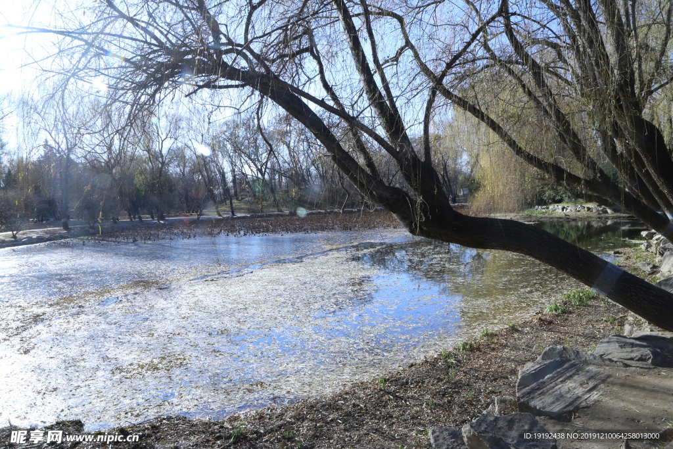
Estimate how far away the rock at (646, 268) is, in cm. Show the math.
Endpoints: (637, 262), (657, 272)
True span ≈ 36.2 cm
Span in pixels = √((657 - 637)² + (272 - 262)²) = 22 px
Focal length ≈ 450 px
Depth = focal length · true span / span in pixels = 450 · 36.2 / 22 = 740.5 cm
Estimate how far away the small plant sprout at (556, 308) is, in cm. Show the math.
Endpoints: (545, 308), (566, 309)
True span ≈ 25.3 cm
Span in pixels = √((566 - 545)² + (309 - 308)²) = 21 px
Depth = focal length · true span / span in pixels = 450 · 25.3 / 21 = 542.1 cm
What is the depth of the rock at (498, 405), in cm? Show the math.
Endpoints: (483, 411), (518, 409)
True span ≈ 21.9 cm
Span in pixels = √((518 - 483)² + (411 - 409)²) = 35 px
Depth = focal length · true span / span in pixels = 450 · 21.9 / 35 = 281.6 cm
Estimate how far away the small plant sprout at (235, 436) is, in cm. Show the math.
Endpoints: (238, 424), (231, 445)
True span ≈ 14.3 cm
Span in pixels = √((238 - 231)² + (445 - 424)²) = 22 px
Depth = focal length · true span / span in pixels = 450 · 14.3 / 22 = 292.5 cm
